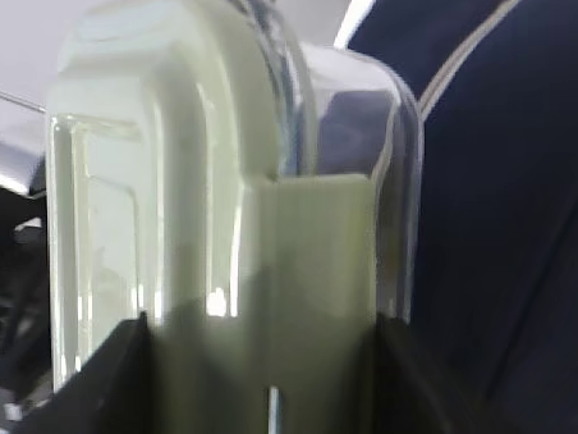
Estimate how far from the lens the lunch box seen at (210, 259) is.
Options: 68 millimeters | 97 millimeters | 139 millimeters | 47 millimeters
97 millimeters
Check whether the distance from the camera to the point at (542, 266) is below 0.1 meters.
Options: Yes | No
No
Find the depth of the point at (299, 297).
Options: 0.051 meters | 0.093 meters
0.093 meters
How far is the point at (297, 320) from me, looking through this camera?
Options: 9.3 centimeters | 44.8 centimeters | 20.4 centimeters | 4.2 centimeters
9.3 centimeters
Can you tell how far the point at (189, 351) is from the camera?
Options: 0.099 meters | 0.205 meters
0.099 meters
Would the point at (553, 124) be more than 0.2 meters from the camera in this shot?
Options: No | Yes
No
